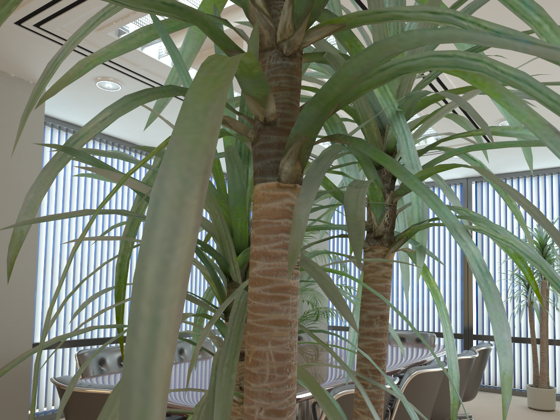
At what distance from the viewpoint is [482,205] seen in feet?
23.3

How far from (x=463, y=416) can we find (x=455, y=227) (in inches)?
195

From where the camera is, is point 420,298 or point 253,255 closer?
point 253,255

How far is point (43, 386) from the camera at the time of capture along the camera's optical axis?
4741 millimetres

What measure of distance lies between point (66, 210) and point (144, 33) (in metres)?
5.03

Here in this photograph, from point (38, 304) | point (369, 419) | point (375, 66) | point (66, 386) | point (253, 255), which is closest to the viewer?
point (375, 66)

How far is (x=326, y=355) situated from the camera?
4332 millimetres

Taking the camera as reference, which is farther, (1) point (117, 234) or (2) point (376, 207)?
(1) point (117, 234)

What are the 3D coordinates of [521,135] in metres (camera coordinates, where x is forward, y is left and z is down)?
(0.61, -0.30, -0.09)

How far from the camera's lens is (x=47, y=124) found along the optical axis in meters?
5.07

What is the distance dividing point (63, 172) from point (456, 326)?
5625 millimetres

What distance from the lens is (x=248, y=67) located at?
0.37 metres

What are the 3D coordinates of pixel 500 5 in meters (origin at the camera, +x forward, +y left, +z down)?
(3.03, -1.31, -1.21)

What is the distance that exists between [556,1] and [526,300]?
4.03 m

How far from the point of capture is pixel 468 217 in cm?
62

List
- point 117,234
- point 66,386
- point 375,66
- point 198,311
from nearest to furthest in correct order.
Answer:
point 375,66 < point 198,311 < point 66,386 < point 117,234

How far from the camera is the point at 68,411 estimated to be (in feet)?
7.59

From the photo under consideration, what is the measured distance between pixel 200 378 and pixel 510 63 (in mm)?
3175

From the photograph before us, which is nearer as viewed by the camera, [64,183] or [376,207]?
[376,207]

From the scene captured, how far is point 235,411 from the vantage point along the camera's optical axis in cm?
57

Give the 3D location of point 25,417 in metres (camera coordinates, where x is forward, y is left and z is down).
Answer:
(3.83, 2.09, 1.70)

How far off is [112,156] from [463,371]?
3761 millimetres

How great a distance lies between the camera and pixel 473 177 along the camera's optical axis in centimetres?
709
